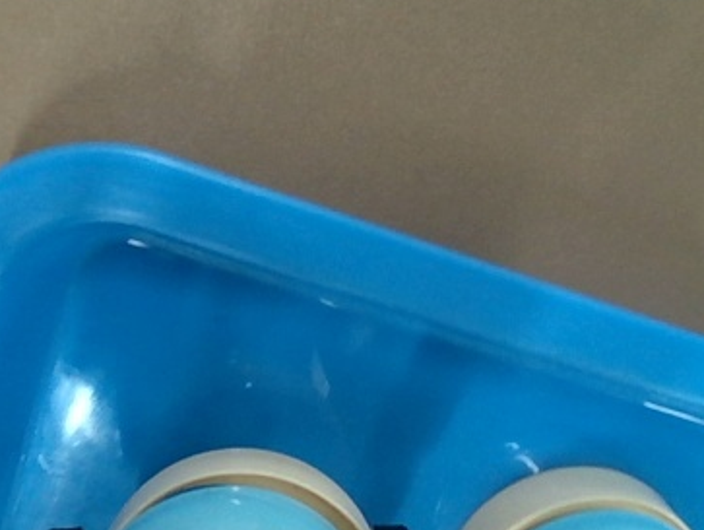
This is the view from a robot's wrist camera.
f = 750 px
The spot at pixel x=22, y=507 vs the spot at pixel x=481, y=286, which is nearer the lens? spot at pixel x=481, y=286
Estimate the real-world distance between the spot at pixel x=487, y=433 and the spot at pixel x=481, y=286. Measure in m. Digits only. 0.058
What distance is the spot at pixel x=322, y=4 from the camera at? Measure in m. Digits only. 0.157
